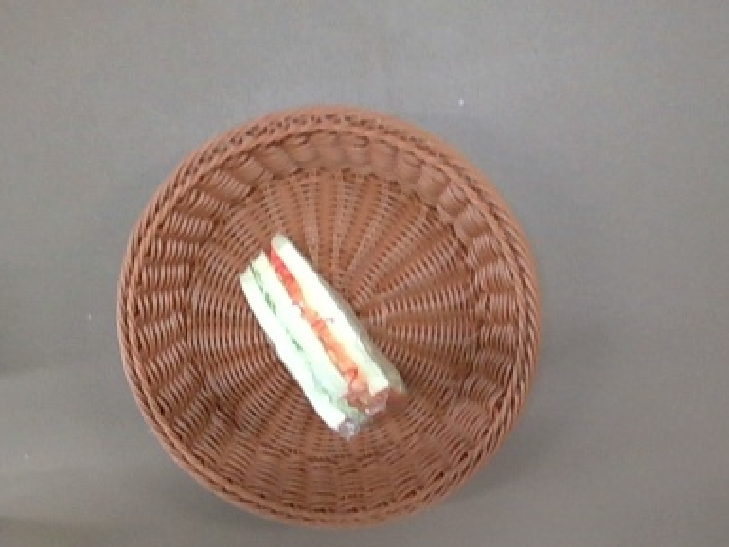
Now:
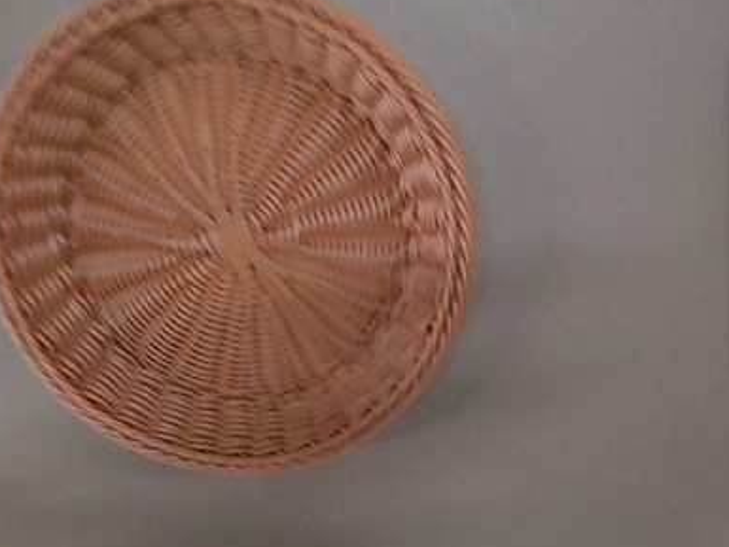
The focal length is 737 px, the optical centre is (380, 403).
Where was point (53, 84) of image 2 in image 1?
[192, 191]
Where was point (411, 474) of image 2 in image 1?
[471, 533]
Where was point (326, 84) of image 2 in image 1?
[416, 195]
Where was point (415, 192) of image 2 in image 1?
[488, 287]
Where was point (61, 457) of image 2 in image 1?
[158, 507]
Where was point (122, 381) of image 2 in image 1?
[222, 441]
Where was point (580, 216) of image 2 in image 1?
[628, 311]
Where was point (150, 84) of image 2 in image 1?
[268, 192]
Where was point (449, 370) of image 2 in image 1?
[509, 441]
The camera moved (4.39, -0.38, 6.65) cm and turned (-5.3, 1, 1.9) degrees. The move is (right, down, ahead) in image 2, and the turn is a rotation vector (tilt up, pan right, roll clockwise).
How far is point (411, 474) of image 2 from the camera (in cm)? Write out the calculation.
In image 1: (471, 533)
Lens distortion: small
Without the rotation = (471, 533) rotated by (5.3, -1, -1.9) degrees = (460, 461)
Parallax in x = 460 − 411 = 49 px
Pixels from centre = 460 − 380 = 80 px
Depth = (focal length × move right − pixels from centre × move ahead) / parallax = (737 × 4.39 − 80 × 6.65) / 49 = (3235.43 − 532) / 49 = 2703.43 / 49 = 55.2 cm
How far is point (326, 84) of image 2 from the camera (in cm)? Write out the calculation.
In image 1: (416, 195)
Lens distortion: small
Without the rotation = (416, 195) rotated by (5.3, -1, -1.9) degrees = (396, 118)
Parallax in x = 396 − 326 = 70 px
Pixels from centre = 396 − 380 = 16 px
Depth = (focal length × move right − pixels from centre × move ahead) / parallax = (737 × 4.39 − 16 × 6.65) / 70 = (3235.43 − 106.4) / 70 = 3129.03 / 70 = 44.7 cm
